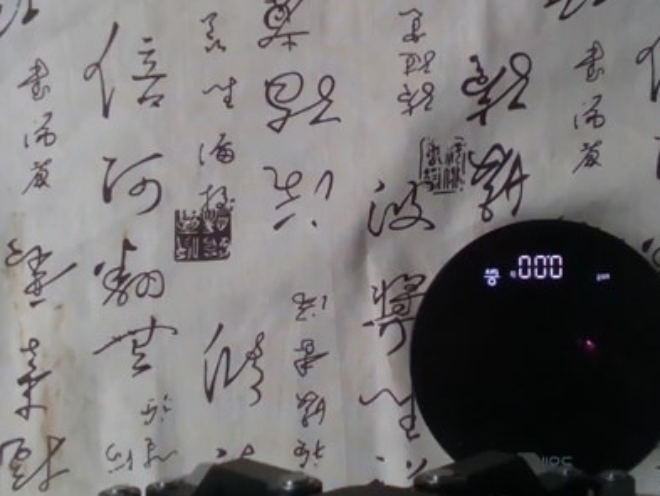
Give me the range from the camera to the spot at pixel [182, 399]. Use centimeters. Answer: around 42.5 centimeters
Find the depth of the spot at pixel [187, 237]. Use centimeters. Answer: around 42.3 centimeters
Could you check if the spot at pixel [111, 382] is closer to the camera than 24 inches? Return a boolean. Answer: true
